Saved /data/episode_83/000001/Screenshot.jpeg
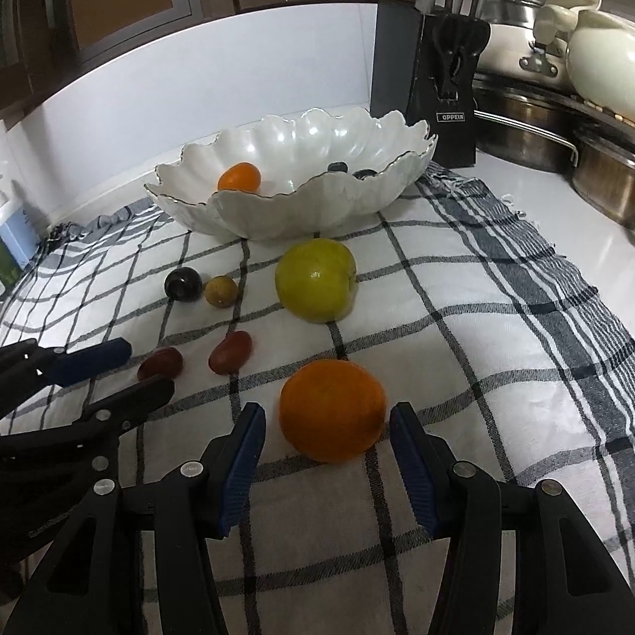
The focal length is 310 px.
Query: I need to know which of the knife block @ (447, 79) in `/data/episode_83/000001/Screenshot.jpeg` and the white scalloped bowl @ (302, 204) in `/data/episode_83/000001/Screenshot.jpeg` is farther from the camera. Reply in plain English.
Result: The knife block.
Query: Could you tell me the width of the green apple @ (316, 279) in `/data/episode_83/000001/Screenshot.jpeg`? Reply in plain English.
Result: Just about 4.5 centimeters.
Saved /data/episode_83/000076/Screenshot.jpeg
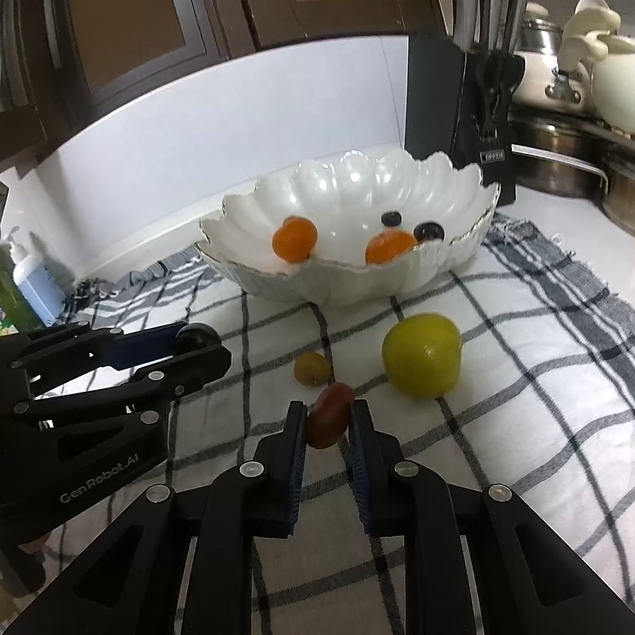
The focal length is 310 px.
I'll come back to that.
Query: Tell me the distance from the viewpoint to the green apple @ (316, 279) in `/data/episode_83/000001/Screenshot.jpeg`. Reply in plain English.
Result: That's 16.0 centimeters.
